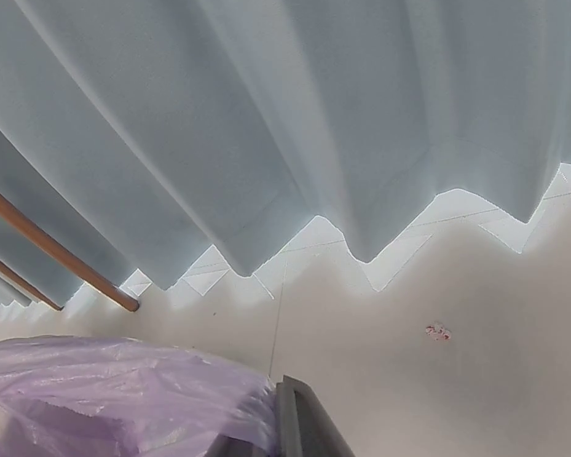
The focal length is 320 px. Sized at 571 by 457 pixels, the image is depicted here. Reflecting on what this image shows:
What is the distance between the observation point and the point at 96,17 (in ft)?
0.809

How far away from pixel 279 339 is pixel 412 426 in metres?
0.215

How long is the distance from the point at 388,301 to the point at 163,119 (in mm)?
362

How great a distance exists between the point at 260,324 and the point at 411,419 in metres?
0.254

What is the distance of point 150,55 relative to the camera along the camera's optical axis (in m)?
0.293

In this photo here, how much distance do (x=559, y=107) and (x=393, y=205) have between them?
231mm

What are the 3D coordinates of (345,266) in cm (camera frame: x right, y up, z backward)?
(9.3, -5.8, -48.5)

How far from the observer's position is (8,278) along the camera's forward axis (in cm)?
66.1

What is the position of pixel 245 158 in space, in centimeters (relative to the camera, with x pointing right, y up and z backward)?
(-5.3, 9.2, -41.2)

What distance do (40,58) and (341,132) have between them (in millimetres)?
401

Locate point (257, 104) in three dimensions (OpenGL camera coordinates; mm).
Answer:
(-35, 155, -385)

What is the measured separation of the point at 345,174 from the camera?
329 mm

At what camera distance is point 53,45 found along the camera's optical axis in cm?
23.9

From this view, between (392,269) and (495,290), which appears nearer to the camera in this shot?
(495,290)

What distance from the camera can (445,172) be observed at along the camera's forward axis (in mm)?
427

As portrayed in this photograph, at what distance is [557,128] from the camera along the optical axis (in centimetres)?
29.2

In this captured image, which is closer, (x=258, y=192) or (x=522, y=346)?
(x=522, y=346)

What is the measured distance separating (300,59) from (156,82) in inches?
6.65

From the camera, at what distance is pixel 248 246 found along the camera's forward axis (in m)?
0.473

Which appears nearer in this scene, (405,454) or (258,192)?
(405,454)

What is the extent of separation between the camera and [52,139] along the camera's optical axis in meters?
0.375
